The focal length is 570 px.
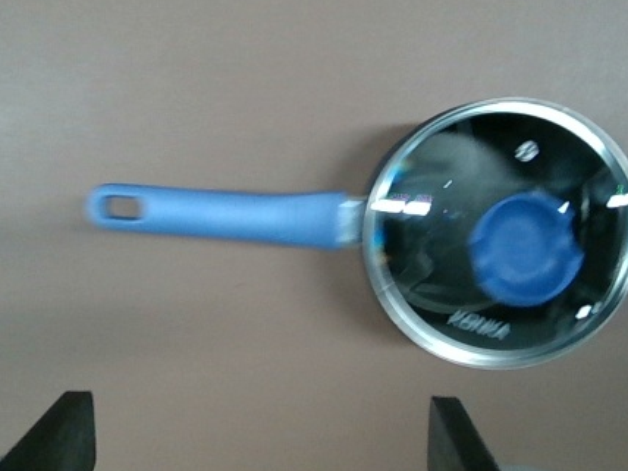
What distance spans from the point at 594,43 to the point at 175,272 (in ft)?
1.214

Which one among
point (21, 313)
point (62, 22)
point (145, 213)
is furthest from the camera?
point (21, 313)

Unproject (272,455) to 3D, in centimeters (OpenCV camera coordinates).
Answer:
(-3.5, 18.2, 47.5)

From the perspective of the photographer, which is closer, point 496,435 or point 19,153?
point 19,153

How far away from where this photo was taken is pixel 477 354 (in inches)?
14.85

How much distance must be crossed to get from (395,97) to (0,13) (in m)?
0.312

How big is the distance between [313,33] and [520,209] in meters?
0.209

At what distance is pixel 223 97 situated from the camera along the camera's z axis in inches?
17.12

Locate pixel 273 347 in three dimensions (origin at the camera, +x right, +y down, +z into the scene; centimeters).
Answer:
(-3.3, 9.0, 46.3)

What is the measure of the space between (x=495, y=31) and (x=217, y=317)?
12.21 inches

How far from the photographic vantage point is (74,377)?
46.6cm

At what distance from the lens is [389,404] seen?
0.470 m

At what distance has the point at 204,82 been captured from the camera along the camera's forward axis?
1.421 ft

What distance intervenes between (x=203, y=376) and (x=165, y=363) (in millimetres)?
33

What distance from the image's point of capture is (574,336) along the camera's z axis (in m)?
0.375

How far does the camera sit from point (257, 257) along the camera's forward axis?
45.3 cm

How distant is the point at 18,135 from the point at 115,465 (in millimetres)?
282

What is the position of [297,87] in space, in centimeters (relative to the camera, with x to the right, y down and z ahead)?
(-1.3, -11.4, 43.4)

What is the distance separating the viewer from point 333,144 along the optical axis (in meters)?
0.440

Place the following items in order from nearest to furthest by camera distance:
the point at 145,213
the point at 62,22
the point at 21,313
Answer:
the point at 145,213 < the point at 62,22 < the point at 21,313

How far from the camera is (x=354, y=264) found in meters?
0.454

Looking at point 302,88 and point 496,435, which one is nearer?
point 302,88
